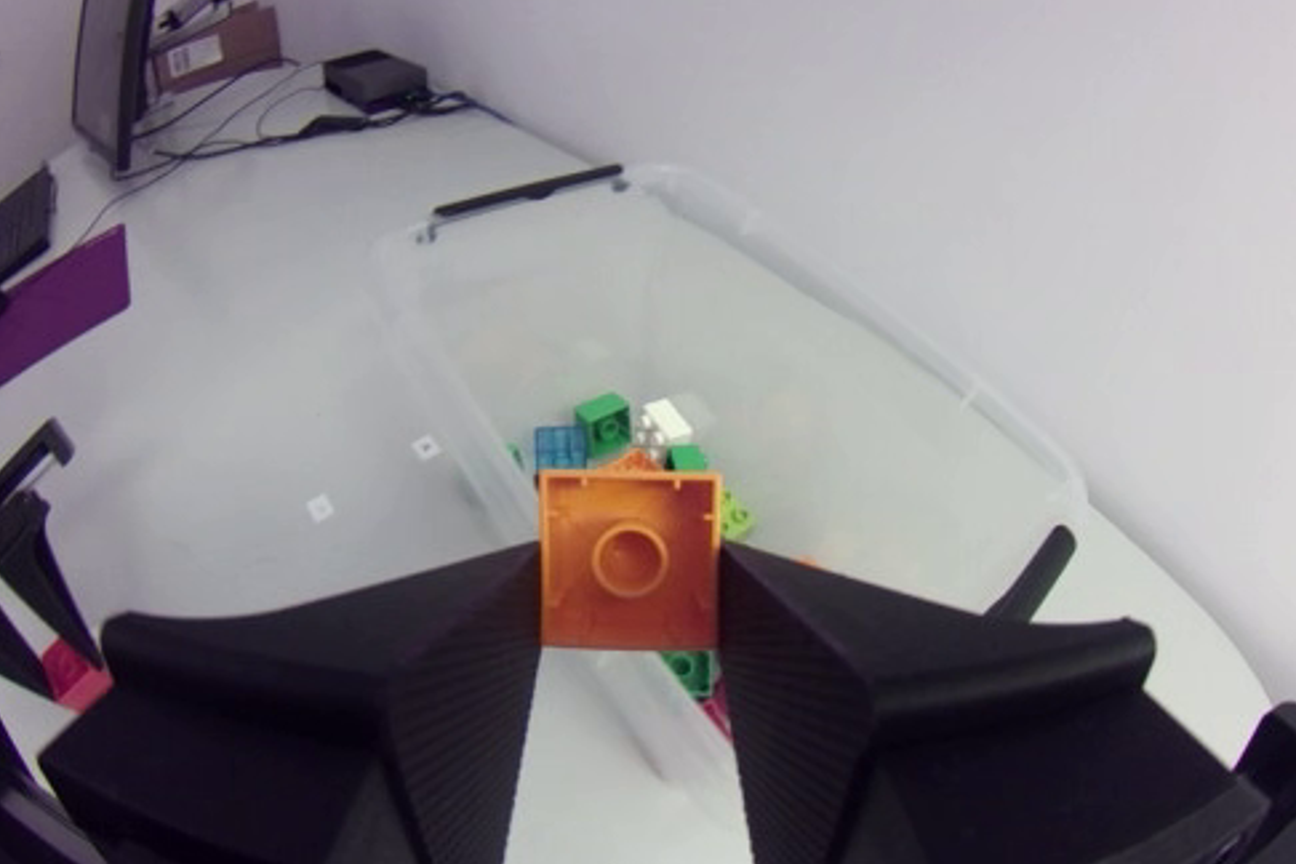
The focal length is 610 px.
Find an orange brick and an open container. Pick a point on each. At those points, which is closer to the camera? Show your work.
Orange brick: at (630, 556), depth ≈ 10.2 cm
Open container: at (876, 321), depth ≈ 25.9 cm
Compare the depths: 10.2 < 25.9
Closer to the camera: orange brick
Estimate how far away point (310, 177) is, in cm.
66.4
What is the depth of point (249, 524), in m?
0.33
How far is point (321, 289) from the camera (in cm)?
50.5
